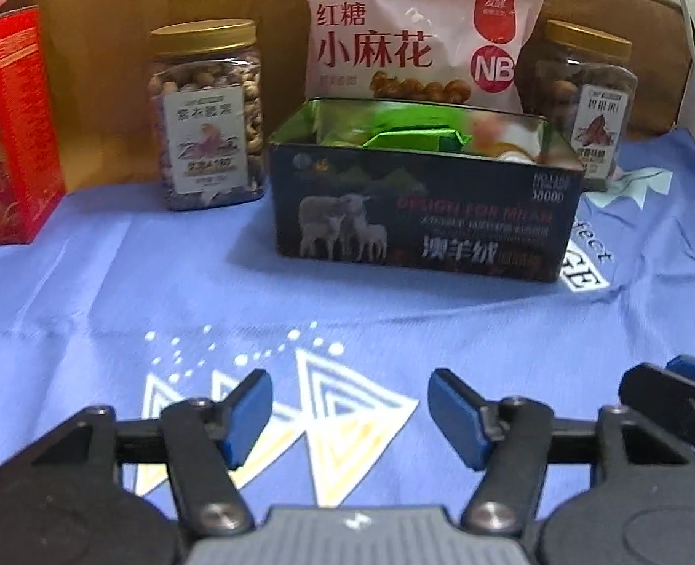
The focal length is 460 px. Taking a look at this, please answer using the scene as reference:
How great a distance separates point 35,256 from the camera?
0.996 ft

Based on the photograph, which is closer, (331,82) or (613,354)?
(613,354)

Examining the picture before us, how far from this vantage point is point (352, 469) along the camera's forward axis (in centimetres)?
19.1

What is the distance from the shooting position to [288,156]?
0.276 m

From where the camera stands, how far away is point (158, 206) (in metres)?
0.375

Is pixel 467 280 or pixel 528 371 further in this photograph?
pixel 467 280

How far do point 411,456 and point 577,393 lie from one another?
100 millimetres

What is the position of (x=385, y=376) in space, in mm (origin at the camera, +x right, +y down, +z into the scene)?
(20, 48, 232)

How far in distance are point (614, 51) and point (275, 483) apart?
0.441 meters

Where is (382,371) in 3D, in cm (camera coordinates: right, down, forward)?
(1.8, 4.6, 23.5)

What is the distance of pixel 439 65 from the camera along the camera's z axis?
350mm

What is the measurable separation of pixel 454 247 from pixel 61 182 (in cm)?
37.7

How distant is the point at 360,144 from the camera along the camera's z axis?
383 millimetres

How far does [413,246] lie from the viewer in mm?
299

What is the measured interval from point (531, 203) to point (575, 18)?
0.979 ft

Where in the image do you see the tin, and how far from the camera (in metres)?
[425, 213], 0.283 metres

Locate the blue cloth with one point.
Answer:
(39, 317)

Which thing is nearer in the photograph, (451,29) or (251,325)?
(251,325)

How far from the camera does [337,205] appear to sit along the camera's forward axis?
0.953 feet
